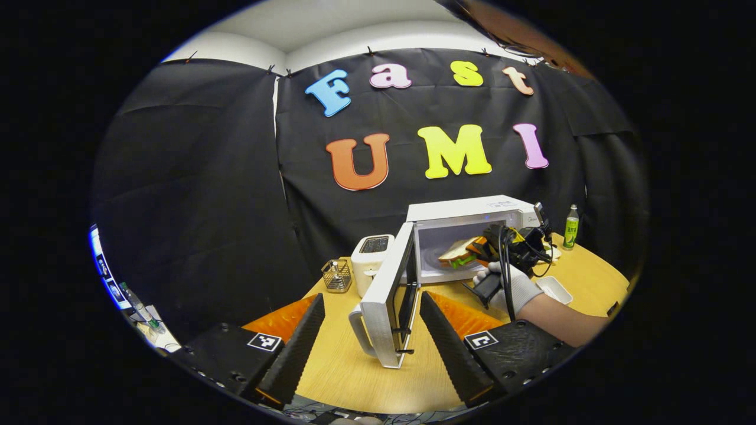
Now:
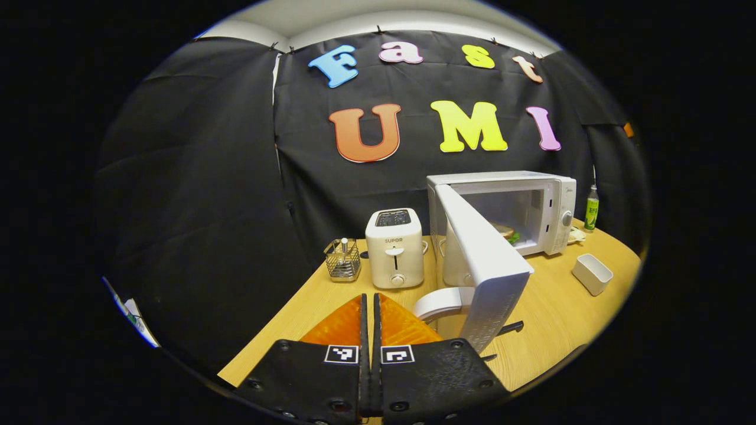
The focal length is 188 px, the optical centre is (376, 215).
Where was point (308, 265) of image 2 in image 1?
[312, 278]
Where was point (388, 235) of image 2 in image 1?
[367, 260]
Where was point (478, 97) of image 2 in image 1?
[464, 119]
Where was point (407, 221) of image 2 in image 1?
[385, 247]
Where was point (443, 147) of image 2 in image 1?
[428, 174]
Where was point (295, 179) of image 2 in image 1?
[299, 203]
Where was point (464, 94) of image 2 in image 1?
[450, 118]
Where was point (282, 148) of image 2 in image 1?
[285, 176]
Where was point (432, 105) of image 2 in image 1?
[419, 132]
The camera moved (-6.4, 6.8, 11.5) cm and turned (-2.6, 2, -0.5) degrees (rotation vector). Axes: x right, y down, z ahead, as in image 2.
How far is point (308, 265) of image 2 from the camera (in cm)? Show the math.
In image 1: (312, 278)
Lens distortion: too large to triangulate
Estimated depth: about 81.7 cm
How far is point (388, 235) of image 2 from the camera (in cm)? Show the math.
In image 1: (367, 260)
Lens distortion: too large to triangulate
Estimated depth: about 35.3 cm
